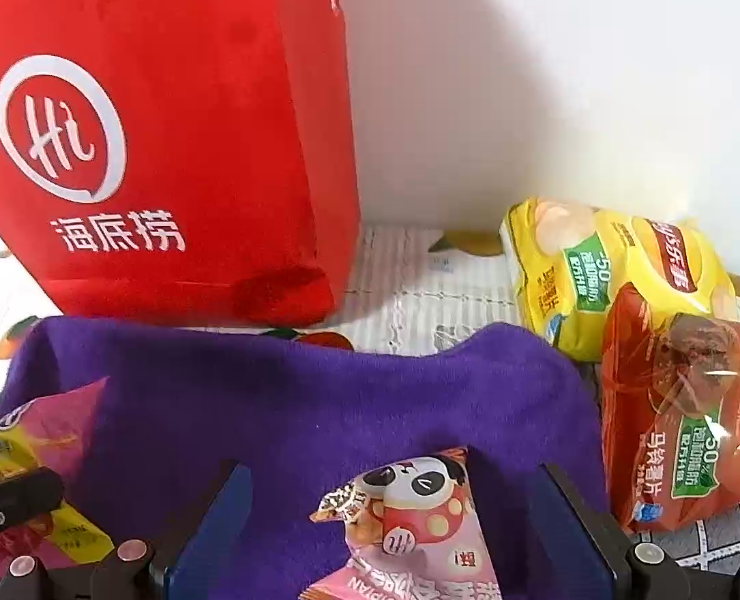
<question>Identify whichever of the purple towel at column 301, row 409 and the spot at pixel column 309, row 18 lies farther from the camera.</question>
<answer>The purple towel at column 301, row 409</answer>
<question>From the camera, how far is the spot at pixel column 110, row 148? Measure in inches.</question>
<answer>5.6 inches</answer>
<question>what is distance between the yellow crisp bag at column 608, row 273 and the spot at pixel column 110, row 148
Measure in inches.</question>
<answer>9.7 inches</answer>
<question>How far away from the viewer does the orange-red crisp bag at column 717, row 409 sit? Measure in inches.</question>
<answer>5.6 inches</answer>
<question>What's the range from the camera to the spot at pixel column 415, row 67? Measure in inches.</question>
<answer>8.9 inches</answer>
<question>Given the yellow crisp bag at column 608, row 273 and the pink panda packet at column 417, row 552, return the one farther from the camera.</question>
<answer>The yellow crisp bag</answer>
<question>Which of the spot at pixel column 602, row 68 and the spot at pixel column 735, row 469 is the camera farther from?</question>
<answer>The spot at pixel column 602, row 68</answer>
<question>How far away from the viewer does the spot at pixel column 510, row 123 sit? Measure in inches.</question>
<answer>9.7 inches</answer>
